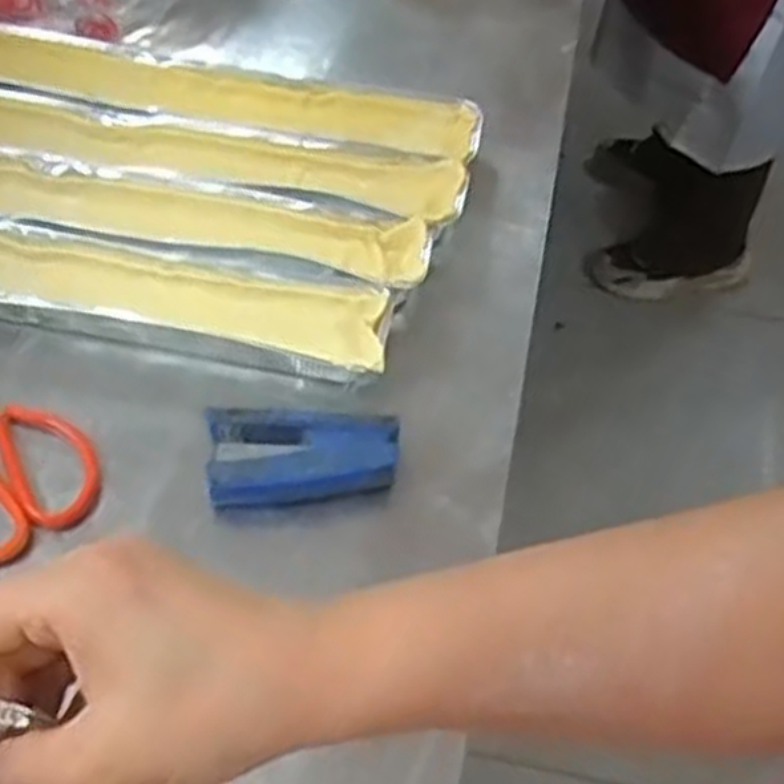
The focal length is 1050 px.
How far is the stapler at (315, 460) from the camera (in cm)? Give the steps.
Edges: (207, 463), (397, 463)
Physical size ≈ 11.6 cm
Apparent size = 397 − 207 = 190 px
Distance from the camera = focal length × physical size / apparent size = 1050 × 11.6 / 190 = 64.1 cm
